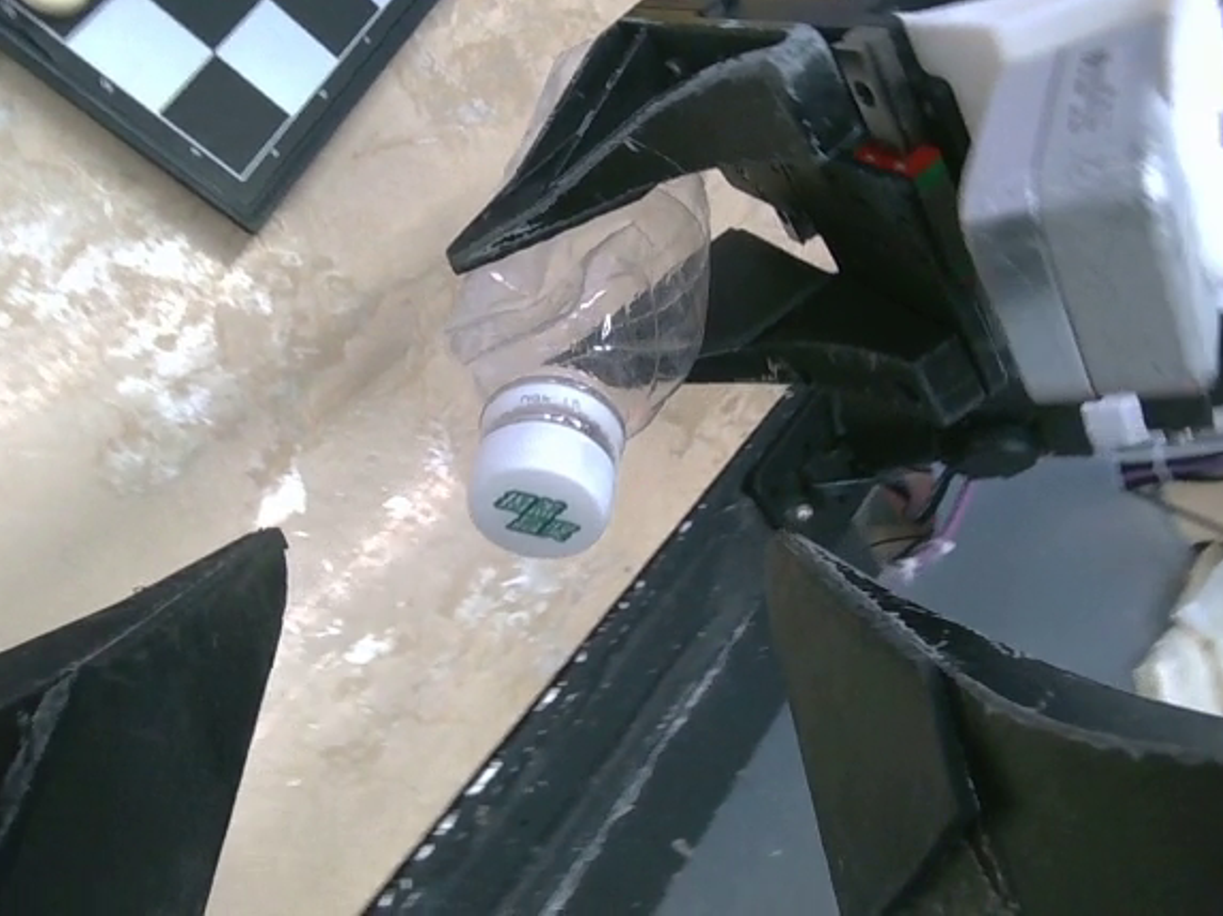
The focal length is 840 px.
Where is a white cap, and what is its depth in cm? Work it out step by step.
Location: (543, 483)
Edge pixels: (531, 556), (560, 384)
Size in the image = sqrt((560 - 531)**2 + (556 - 384)**2) = 174 px
Real size ~ 3.7 cm
Distance from the camera = focal length * real size / size in the image = 840 * 3.7 / 174 = 17.9 cm
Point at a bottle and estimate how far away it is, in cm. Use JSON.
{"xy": [577, 334], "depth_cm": 18.3}
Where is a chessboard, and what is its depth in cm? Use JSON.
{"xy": [244, 18], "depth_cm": 32.4}
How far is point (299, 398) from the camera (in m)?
0.33
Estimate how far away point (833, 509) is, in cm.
48.4
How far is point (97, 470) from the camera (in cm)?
29.0
